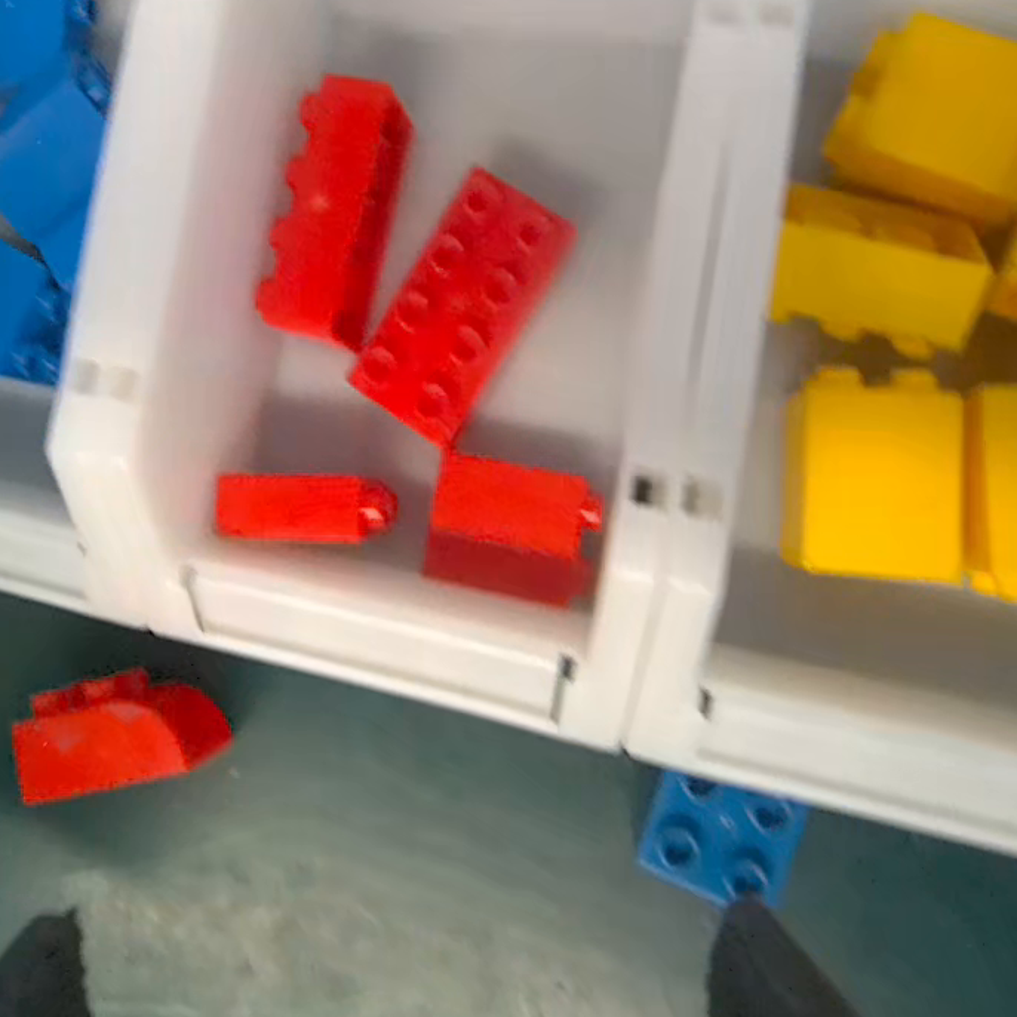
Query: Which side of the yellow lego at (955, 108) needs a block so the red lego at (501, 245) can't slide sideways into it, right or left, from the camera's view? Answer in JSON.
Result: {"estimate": "left"}
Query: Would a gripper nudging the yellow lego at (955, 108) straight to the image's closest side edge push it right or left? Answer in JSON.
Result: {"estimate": "right"}
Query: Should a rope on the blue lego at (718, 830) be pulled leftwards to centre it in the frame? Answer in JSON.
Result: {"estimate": "yes"}
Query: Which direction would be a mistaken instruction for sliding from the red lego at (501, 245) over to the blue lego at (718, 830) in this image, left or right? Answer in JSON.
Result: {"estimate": "left"}
